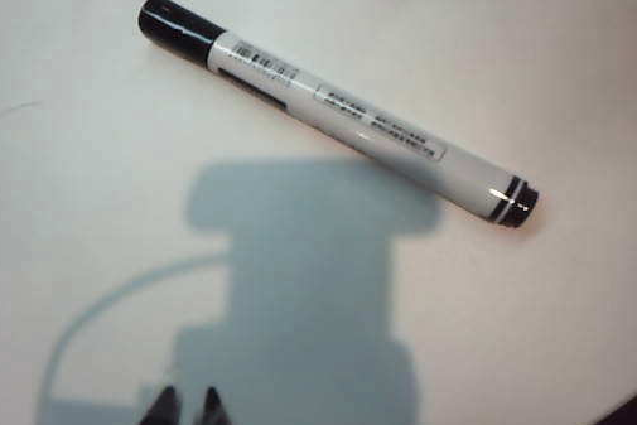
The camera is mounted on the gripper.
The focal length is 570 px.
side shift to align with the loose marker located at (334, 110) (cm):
right: 3.7
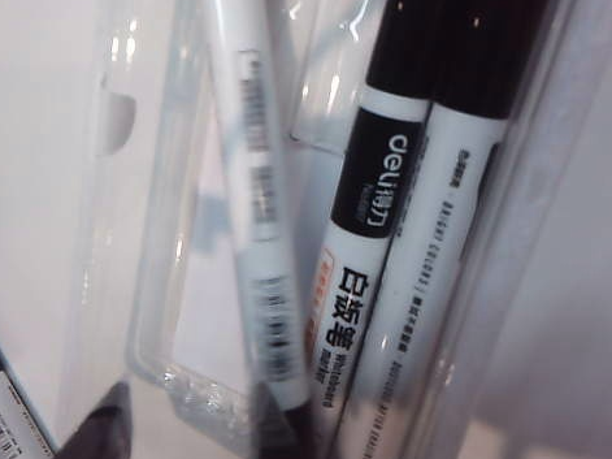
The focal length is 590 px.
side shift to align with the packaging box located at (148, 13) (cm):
left: 2.1
